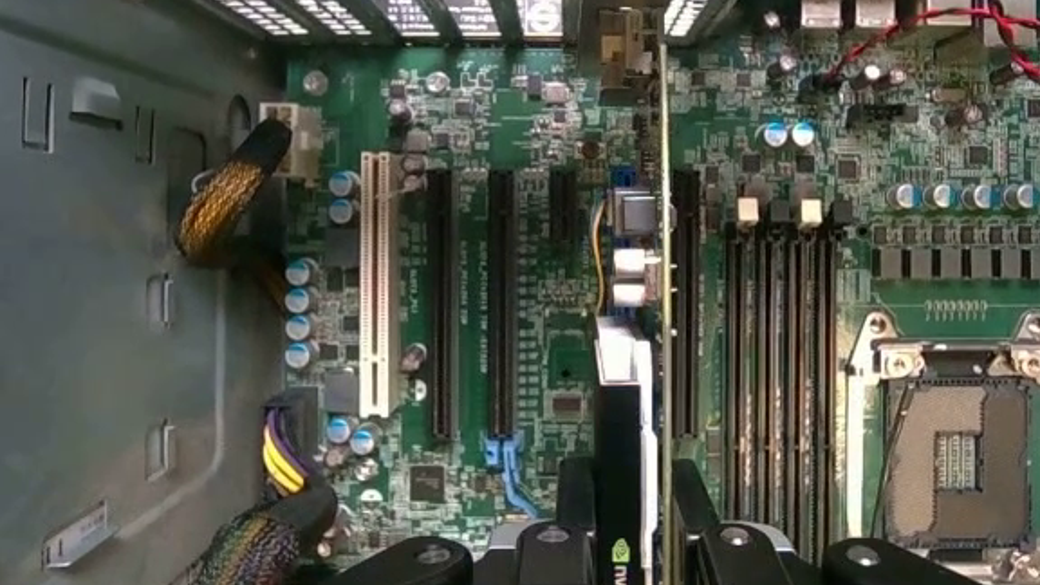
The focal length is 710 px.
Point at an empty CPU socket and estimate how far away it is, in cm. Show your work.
Pixel: (948, 450)
Edge pixels: (956, 547), (962, 377)
Size in the image = sqrt((962 - 956)**2 + (547 - 377)**2) = 170 px
Actual size ~ 5.8 cm
Depth = focal length * actual size / size in the image = 710 * 5.8 / 170 = 24.2 cm
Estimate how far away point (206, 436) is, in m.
0.206
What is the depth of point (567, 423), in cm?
24.3
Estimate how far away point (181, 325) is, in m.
0.193
